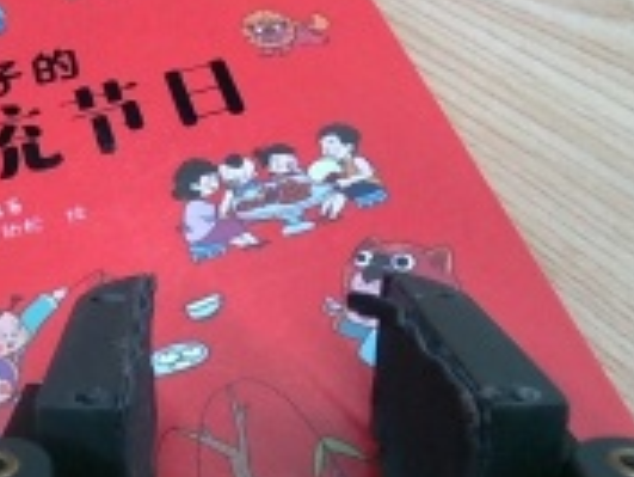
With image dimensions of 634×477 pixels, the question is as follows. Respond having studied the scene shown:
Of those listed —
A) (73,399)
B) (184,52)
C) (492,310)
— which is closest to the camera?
(73,399)

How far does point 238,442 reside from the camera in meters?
0.11

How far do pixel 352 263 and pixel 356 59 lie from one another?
1.86 inches

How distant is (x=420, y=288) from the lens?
0.09m

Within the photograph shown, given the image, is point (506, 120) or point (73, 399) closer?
point (73, 399)

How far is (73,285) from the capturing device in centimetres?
12.2

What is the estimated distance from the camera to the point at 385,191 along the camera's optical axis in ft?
0.45

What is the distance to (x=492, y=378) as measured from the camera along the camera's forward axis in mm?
72

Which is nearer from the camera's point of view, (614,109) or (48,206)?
(48,206)

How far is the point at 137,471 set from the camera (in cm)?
7.4

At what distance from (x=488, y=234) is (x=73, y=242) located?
0.225 ft

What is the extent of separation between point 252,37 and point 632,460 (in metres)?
0.11

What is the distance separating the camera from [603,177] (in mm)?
155

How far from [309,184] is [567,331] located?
0.05 m

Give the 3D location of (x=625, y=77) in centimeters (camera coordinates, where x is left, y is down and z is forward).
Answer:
(-6.1, -3.2, 17.1)

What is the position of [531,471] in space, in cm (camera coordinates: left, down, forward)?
(-1.9, 2.1, 7.1)

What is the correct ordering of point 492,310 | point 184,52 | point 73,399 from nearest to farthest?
point 73,399 → point 492,310 → point 184,52

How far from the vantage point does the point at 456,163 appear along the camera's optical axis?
0.463ft

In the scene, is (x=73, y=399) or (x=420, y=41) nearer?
(x=73, y=399)

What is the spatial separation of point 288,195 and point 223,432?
0.04 meters

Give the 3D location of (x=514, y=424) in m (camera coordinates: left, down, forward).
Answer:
(-0.017, 0.016, 0.069)

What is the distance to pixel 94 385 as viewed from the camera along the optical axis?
0.07 metres

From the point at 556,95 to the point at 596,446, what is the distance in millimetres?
110
